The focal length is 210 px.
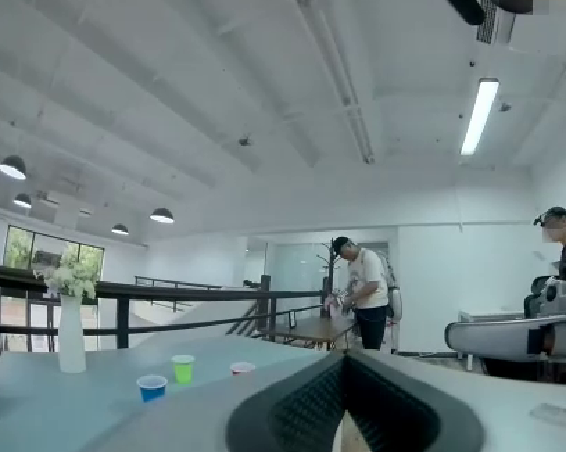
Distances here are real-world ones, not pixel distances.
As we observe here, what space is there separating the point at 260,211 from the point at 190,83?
2.69 metres

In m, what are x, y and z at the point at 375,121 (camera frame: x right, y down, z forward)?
(1.219, -1.525, 2.628)

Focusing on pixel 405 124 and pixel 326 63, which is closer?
pixel 326 63

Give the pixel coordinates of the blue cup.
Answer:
(150,388)

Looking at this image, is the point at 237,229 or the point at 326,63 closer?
the point at 326,63

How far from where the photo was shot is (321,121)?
319.7 centimetres

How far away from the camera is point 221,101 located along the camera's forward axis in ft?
10.51

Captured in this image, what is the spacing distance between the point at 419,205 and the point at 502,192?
153.1 centimetres

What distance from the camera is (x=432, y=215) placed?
283.5 centimetres

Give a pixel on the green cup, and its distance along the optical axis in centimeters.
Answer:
(183, 370), 56.9 centimeters

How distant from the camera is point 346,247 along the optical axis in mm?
2173

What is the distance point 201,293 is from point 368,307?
5.060ft

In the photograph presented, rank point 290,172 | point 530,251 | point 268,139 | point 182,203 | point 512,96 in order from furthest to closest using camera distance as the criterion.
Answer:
point 182,203 → point 290,172 → point 268,139 → point 530,251 → point 512,96

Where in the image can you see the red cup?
[242,370]

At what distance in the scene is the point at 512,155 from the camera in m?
2.06

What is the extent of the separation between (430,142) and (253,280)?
506.5cm

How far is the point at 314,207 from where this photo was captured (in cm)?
401.1

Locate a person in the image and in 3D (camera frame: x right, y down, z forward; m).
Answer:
(369, 287), at (0.833, 0.607, 1.860)

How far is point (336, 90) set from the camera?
2318mm

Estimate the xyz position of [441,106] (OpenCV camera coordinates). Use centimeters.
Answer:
(198.9, -171.0, 209.8)

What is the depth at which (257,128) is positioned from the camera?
3702 millimetres
